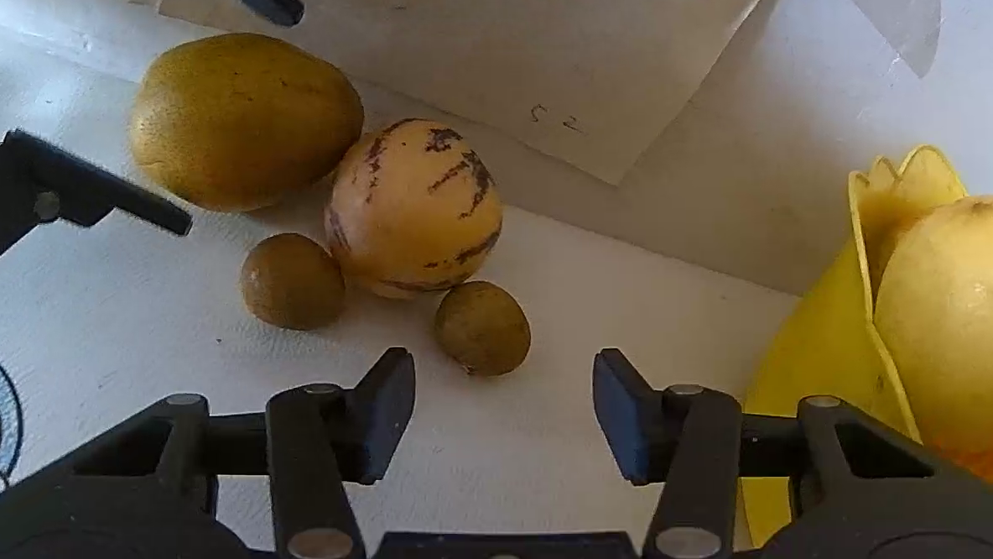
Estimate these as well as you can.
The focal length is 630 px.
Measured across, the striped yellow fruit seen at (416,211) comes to 5.0 centimeters.
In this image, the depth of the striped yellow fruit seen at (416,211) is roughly 16.6 centimeters.
